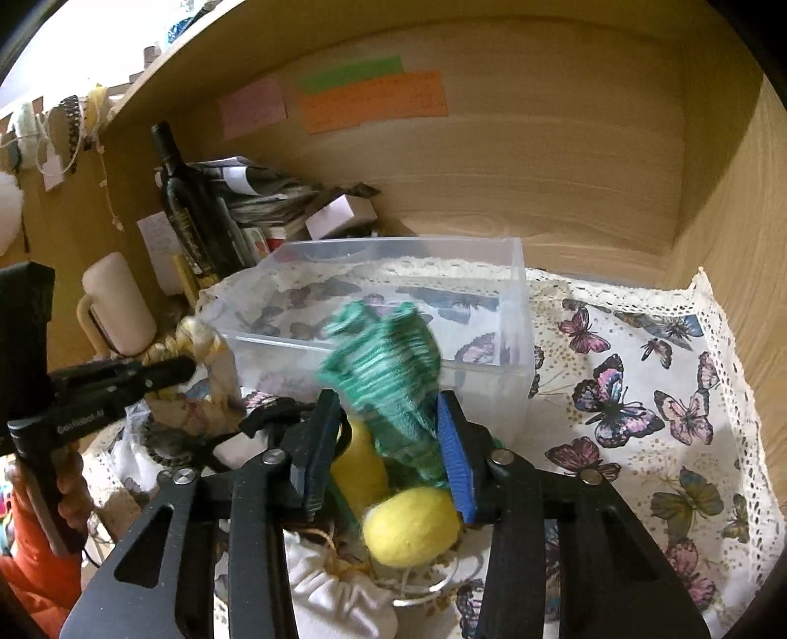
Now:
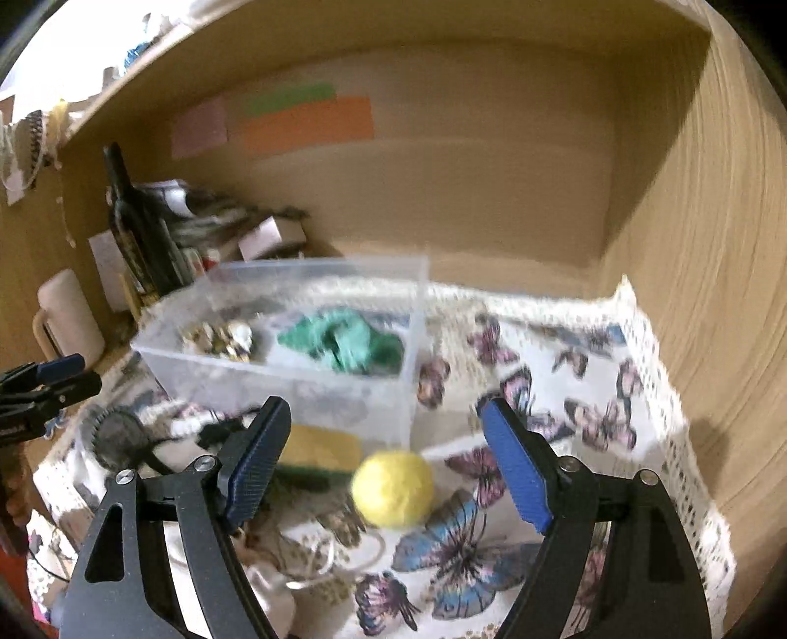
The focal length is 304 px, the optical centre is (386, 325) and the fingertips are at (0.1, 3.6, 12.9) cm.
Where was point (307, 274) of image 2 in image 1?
[381, 253]
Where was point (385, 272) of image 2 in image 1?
[466, 253]
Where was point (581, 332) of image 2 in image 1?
[661, 321]
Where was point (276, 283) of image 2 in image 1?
[348, 263]
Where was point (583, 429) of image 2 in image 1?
[671, 422]
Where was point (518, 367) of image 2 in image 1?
[609, 356]
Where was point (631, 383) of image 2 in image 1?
[709, 376]
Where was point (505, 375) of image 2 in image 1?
[598, 364]
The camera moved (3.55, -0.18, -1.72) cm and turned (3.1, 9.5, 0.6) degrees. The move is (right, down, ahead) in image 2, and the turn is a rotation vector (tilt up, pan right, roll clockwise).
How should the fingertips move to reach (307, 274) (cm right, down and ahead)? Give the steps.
Match in image 1: (381, 253)
Lens distortion: too large to triangulate
Depth by eye ≈ 31.7 cm
Right of the camera ≈ -8.5 cm
Down from the camera ≈ -5.6 cm
Offset = (right, down, depth) - fingertips = (-8.5, -5.6, 31.7) - (0.1, 3.6, 12.9) = (-8.6, -9.2, 18.8) cm
Would the fingertips close on that exact spot? no
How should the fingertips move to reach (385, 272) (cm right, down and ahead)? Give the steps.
Match in image 1: (466, 253)
Lens distortion: too large to triangulate
Depth by eye ≈ 30.1 cm
Right of the camera = (x - centre x) * depth / focal length = (385 - 386) * 30.1 / 304 = -0.1 cm
Down from the camera = (y - centre y) * depth / focal length = (272 - 325) * 30.1 / 304 = -5.2 cm
Offset = (right, down, depth) - fingertips = (-0.1, -5.2, 30.1) - (0.1, 3.6, 12.9) = (-0.2, -8.8, 17.2) cm
Would the fingertips close on that exact spot? no
